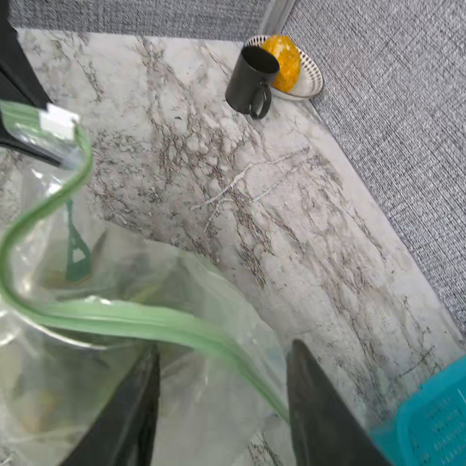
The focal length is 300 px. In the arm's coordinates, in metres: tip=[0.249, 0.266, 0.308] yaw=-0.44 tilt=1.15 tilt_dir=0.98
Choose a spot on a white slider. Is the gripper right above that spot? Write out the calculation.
White slider: pixel (59, 119)
Spot straight below the gripper: (133, 417)
Error right in the picture ≈ -0.078 m
Error up in the picture ≈ 0.086 m
Picture right, in the arm's axes = (cos(yaw), sin(yaw)) = (cos(-0.44), sin(-0.44)) = (0.905, -0.426)
Picture up, in the arm's axes = (-sin(yaw), cos(yaw)) = (0.426, 0.905)
Move = error right * picture right + error up * picture up = -0.078 * (0.905, -0.426) + 0.086 * (0.426, 0.905) = (-0.034, 0.111) m
New position = tip + move = (0.249, 0.266) + (-0.034, 0.111) = (0.215, 0.377) m
Distance to move = sqrt((-0.034)^2 + 0.111^2) = 0.116 m
Lined up (within 0.02 m)? 0.116 >= 0.02, so no
